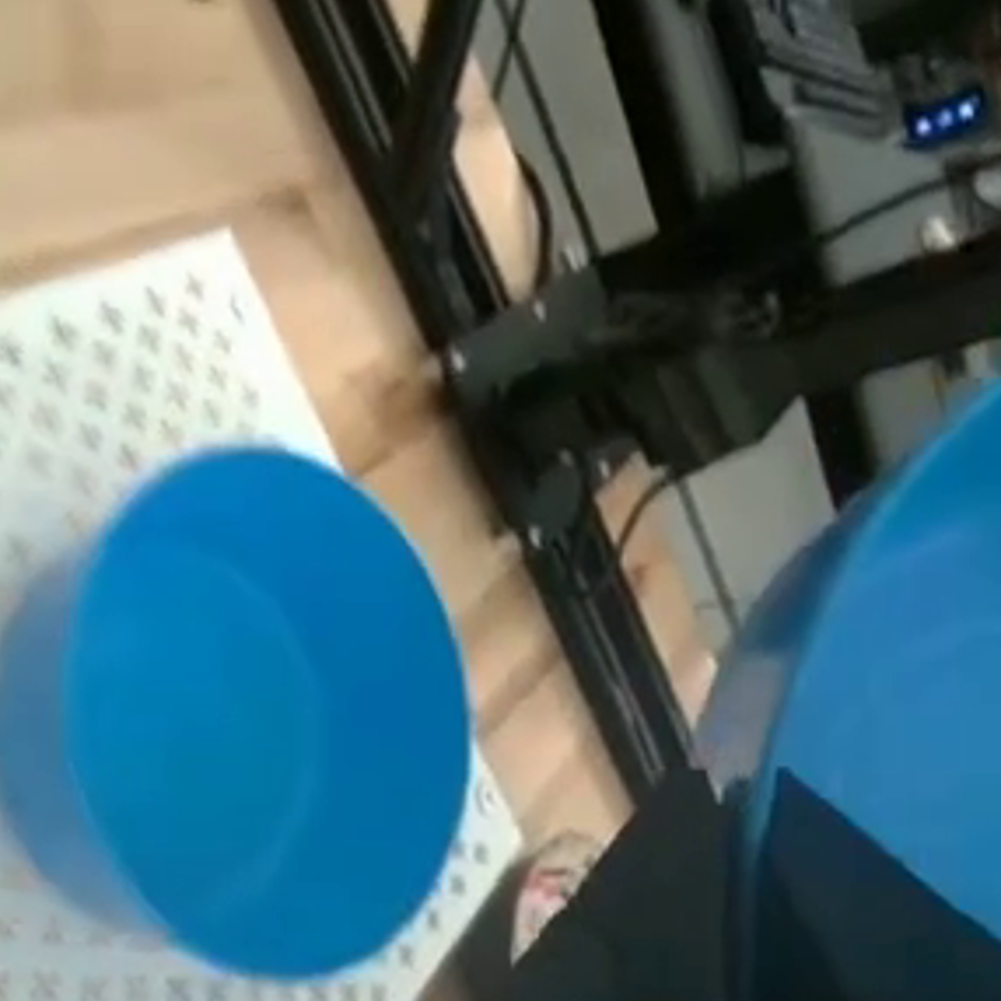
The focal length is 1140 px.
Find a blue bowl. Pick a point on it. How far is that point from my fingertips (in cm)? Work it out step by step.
Where the fingertips would meet: at (723, 817), depth ≈ 10.9 cm
Blue bowl: at (229, 687), depth ≈ 27.8 cm
Ahead = object depth − fingertip depth = 27.8 − 10.9 = 16.9 cm
Right of the fingertips ≈ -10.5 cm
Down from the fingertips ≈ -0.3 cm
Distance = √(ahead² + right² + down²) = √(16.9² + (-10.5)² + (-0.3)²) = 19.9 cm
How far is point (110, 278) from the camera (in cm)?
28.6
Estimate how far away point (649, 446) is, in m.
0.629
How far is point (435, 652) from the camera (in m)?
0.307
